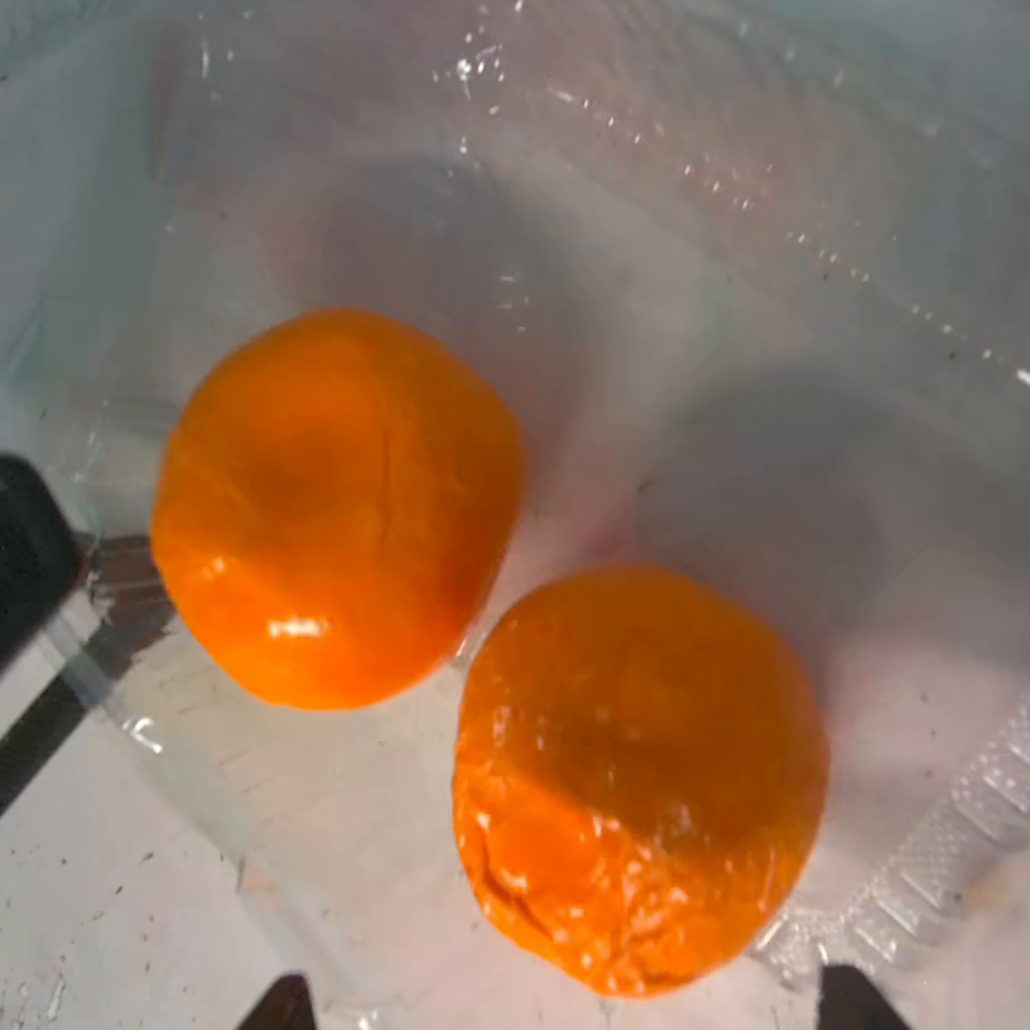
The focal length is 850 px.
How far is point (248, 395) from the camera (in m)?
0.135
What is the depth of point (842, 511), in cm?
13.9
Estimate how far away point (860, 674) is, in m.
0.139
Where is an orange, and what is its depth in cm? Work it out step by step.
Pixel: (638, 722)
Endpoints: (467, 678), (797, 876)
Size in pixels = √((797 − 467)² + (876 − 678)²) = 385 px
True size ≈ 5.1 cm
Distance from the camera = focal length × true size ÷ size in pixels = 850 × 5.1 ÷ 385 = 11.3 cm
